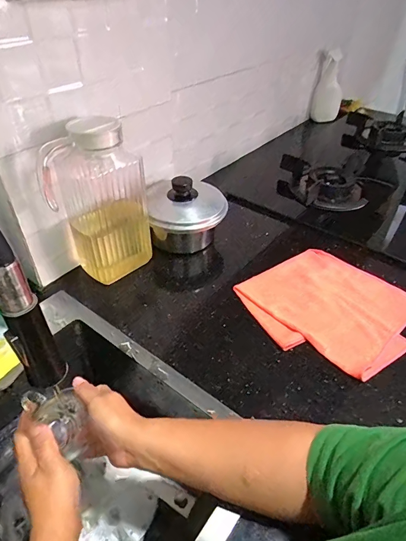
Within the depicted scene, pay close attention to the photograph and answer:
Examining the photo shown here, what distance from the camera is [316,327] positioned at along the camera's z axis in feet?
1.85

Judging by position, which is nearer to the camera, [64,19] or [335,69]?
[64,19]

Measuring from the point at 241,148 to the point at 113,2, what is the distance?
589mm

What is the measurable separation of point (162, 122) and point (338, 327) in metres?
0.48

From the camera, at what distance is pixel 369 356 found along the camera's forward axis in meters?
0.53

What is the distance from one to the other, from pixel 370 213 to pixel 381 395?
0.65 meters

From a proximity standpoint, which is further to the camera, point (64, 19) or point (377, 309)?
point (377, 309)

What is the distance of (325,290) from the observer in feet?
2.08

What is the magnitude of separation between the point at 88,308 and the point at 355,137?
1.07 meters

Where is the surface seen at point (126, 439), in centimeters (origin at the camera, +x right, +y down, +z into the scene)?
(-8.2, 17.9, 38.8)

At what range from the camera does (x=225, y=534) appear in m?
0.37

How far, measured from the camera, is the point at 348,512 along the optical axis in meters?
0.29

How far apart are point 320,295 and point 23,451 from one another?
48.0 cm

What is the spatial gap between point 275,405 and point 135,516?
0.25 metres

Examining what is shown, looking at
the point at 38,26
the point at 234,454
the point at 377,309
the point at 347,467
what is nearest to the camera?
the point at 347,467

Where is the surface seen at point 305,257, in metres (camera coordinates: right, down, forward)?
(0.195, -0.024, 0.692)

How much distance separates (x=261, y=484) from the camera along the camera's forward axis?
351mm

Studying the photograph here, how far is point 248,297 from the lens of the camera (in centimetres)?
61.4

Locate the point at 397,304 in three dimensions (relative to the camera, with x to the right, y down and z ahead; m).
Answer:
(0.325, 0.057, 0.609)

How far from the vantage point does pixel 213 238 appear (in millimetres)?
765

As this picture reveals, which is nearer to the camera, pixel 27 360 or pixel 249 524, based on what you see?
pixel 27 360

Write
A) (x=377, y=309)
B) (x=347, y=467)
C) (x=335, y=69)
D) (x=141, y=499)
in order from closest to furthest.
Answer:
(x=347, y=467) < (x=141, y=499) < (x=377, y=309) < (x=335, y=69)

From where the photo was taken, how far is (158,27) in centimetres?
60.6
